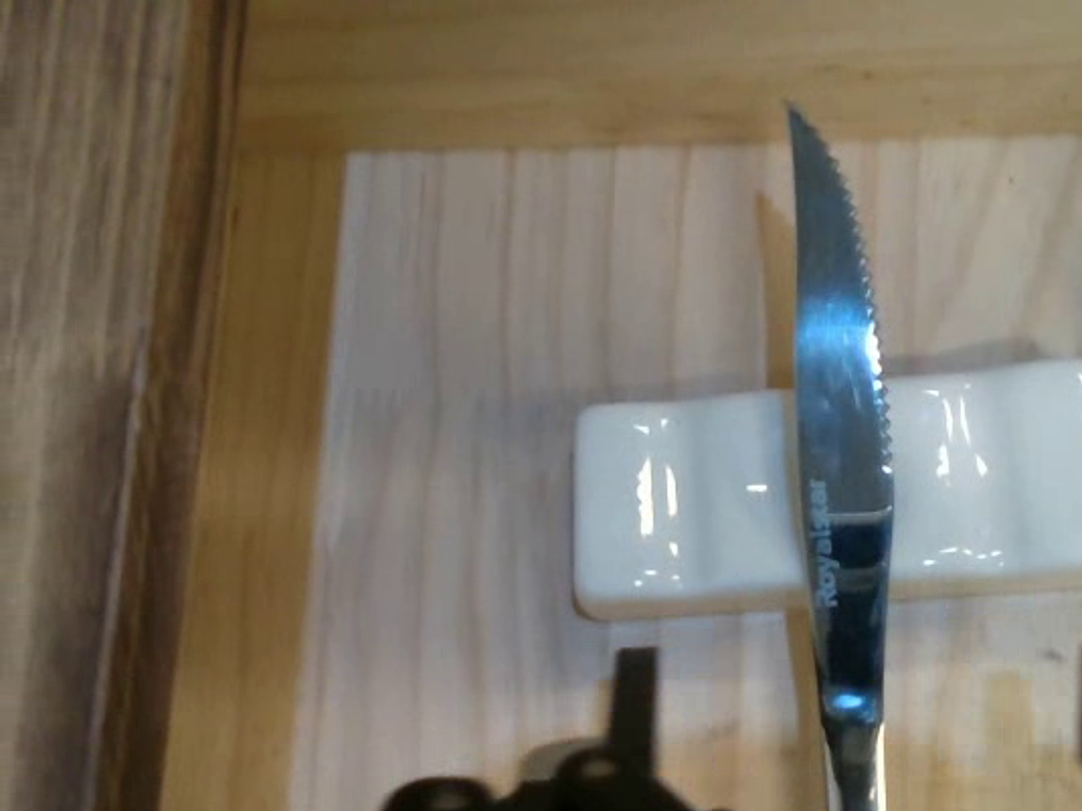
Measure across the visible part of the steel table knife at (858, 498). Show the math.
Actual size ≈ 1.7 cm
Endpoints: (801, 502), (891, 496)
Size in the image = √((891 − 801)² + (502 − 496)²) = 90 px
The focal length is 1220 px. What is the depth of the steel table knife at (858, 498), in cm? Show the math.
Depth = focal length × actual size / size in the image = 1220 × 1.7 / 90 = 23.0 cm
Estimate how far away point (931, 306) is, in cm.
26.7
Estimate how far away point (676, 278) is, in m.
0.274
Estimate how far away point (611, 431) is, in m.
0.249
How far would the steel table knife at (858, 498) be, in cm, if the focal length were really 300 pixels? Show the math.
Depth = focal length × actual size / size in the image = 300 × 1.7 / 90 = 5.7 cm
